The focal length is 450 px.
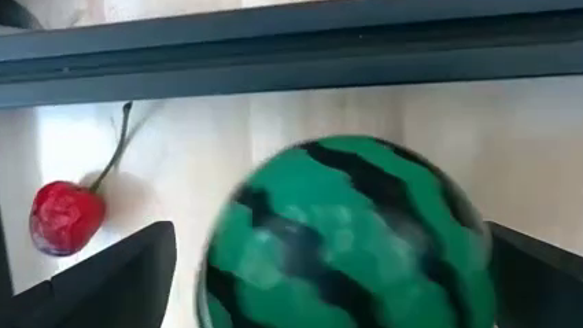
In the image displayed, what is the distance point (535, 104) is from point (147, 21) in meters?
0.099

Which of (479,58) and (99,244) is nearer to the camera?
(479,58)

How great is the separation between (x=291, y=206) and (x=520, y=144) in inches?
2.75

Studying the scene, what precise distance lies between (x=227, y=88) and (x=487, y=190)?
0.238 feet

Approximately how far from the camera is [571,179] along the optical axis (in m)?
0.112

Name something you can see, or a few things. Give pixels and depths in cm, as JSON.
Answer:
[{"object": "green striped toy watermelon", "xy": [346, 268], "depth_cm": 7.3}, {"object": "cherry", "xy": [63, 216], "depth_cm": 13.3}]

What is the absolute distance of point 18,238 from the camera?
15.9 cm

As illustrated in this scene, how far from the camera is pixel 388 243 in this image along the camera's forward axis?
0.240 ft

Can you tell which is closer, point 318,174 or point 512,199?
point 318,174

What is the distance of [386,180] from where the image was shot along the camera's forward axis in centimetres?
7.8

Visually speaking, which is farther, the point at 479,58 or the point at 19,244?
the point at 19,244

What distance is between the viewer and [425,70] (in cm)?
9.8

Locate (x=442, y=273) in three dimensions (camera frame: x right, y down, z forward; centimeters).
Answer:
(2.5, 1.8, 7.4)

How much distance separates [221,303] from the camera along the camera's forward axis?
3.19 inches

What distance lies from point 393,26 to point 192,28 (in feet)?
0.156

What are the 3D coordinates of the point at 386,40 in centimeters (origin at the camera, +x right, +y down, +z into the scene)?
(2.1, -2.8, 10.1)

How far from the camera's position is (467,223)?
0.263 ft

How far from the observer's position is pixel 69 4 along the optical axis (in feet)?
0.454
